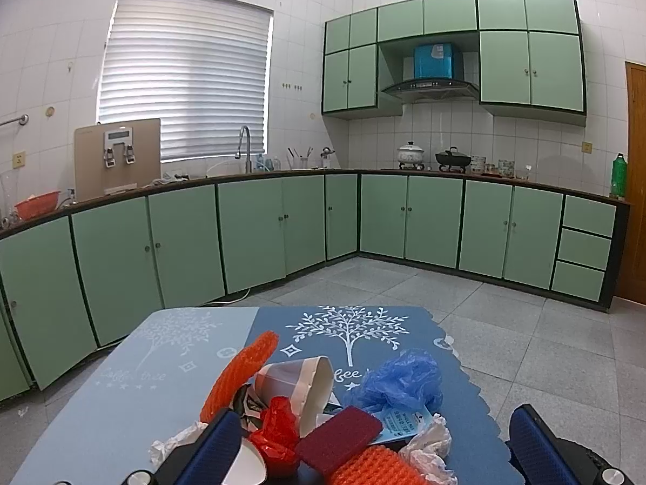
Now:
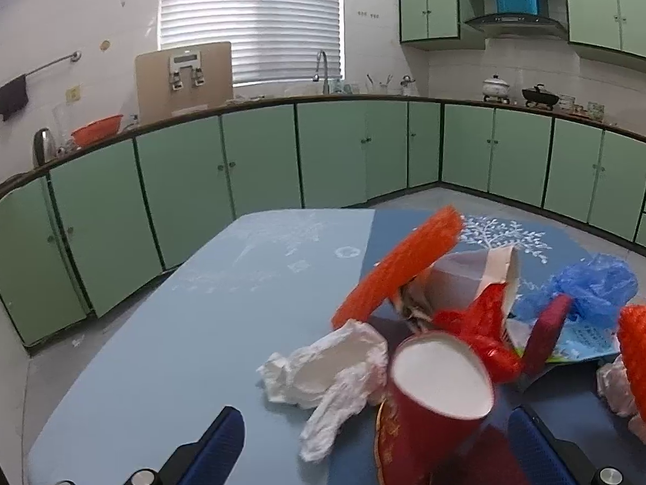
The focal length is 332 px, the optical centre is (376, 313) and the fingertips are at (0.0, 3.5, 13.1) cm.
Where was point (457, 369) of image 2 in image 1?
[241, 457]
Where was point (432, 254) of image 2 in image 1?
[246, 375]
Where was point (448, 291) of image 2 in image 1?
[274, 394]
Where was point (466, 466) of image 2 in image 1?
out of view
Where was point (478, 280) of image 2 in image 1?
[294, 386]
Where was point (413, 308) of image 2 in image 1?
[248, 408]
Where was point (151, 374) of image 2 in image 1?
[85, 453]
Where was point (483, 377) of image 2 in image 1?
[260, 462]
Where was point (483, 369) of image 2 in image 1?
[261, 457]
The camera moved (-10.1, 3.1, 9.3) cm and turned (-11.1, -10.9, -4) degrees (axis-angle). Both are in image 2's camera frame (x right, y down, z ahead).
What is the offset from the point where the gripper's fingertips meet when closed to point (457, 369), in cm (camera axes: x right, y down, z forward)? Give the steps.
In image 1: (241, 457)
Lens distortion: too large to triangulate
Depth by eye: about 15.3 cm
Right of the camera = (x - centre x) * depth / focal length = (457 - 376) * 15.3 / 332 = 3.7 cm
Down from the camera = (y - centre y) * depth / focal length = (369 - 313) * 15.3 / 332 = 2.6 cm
Offset = (right, down, depth) - fingertips = (3.7, 2.6, 15.3) - (0.0, 3.5, 13.1) = (3.7, -0.9, 2.2) cm
Between the fingers? no
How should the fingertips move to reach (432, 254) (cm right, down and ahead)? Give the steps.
In image 1: (246, 375)
Lens distortion: too large to triangulate
Depth by eye: about 20.9 cm
Right of the camera = (x - centre x) * depth / focal length = (432 - 376) * 20.9 / 332 = 3.5 cm
Down from the camera = (y - centre y) * depth / focal length = (254 - 313) * 20.9 / 332 = -3.7 cm
Offset = (right, down, depth) - fingertips = (3.5, -3.7, 20.9) - (0.0, 3.5, 13.1) = (3.5, -7.2, 7.8) cm
Between the fingers? no
